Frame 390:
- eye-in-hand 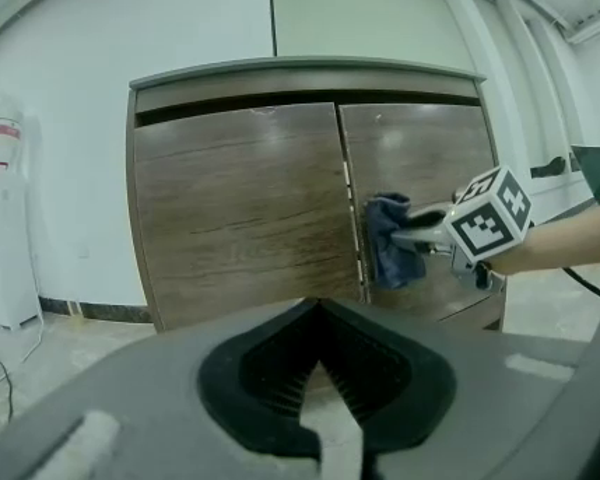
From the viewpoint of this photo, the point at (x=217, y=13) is 25.9 in away.
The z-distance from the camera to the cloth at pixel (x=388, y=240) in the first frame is 12.8 in.
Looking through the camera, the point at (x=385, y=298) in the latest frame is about 14.7 in away.
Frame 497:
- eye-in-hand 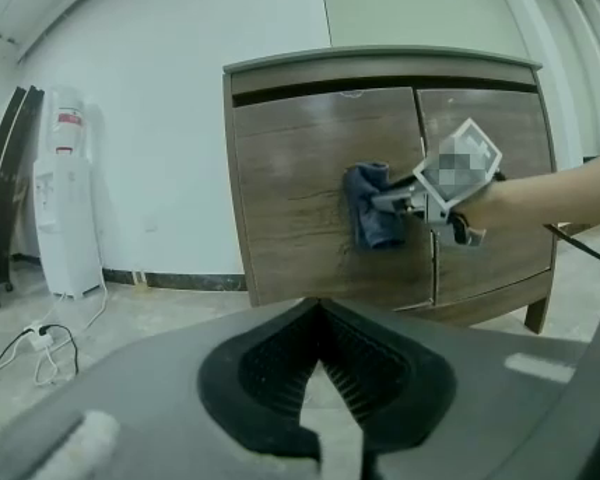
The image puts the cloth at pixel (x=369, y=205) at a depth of 13.4 in.
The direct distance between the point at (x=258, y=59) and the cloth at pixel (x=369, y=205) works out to 13.9 in.
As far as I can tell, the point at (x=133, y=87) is 33.3 in from the camera.
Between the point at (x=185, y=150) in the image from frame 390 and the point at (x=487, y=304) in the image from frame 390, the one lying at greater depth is the point at (x=487, y=304) in the image from frame 390.
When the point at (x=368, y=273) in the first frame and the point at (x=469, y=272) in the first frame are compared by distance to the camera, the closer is the point at (x=469, y=272) in the first frame.
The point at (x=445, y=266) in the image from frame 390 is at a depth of 14.7 in.
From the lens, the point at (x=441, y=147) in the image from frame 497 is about 7.2 in away.
